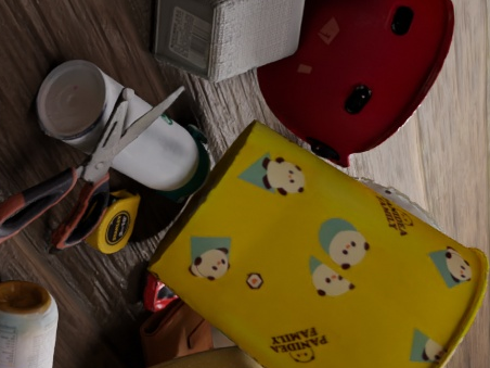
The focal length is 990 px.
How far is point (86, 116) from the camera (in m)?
0.845
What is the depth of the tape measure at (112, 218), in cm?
93.5
